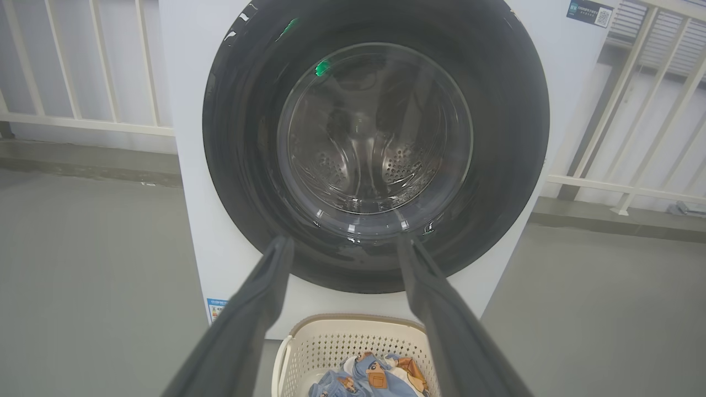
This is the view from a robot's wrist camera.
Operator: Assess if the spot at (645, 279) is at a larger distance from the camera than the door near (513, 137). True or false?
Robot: True.
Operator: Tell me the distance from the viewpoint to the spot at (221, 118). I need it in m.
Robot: 0.361 meters.
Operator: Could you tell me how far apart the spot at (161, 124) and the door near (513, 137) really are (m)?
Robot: 1.446 meters.
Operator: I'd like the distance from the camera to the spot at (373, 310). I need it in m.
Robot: 0.568 meters.
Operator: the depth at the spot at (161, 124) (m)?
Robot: 1.238 meters.
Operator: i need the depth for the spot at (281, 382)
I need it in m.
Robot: 0.422 meters.
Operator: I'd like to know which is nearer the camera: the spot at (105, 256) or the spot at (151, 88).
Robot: The spot at (105, 256).
